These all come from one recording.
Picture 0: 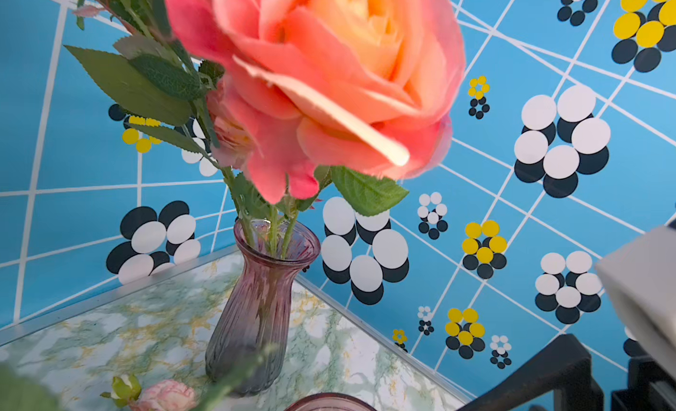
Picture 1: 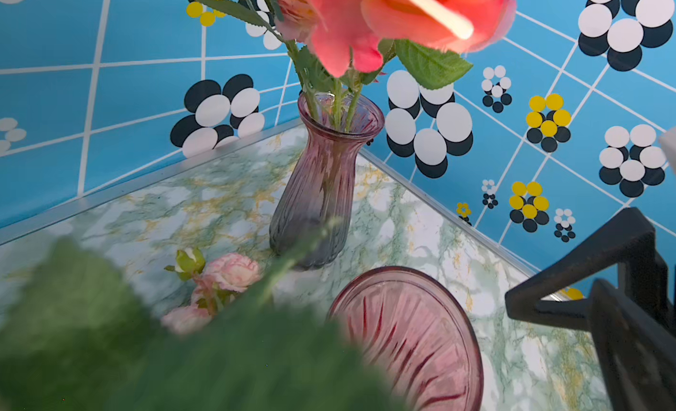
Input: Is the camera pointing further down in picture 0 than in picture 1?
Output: No
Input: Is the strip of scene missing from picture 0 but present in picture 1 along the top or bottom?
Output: Bottom
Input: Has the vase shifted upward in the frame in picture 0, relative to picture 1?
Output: No
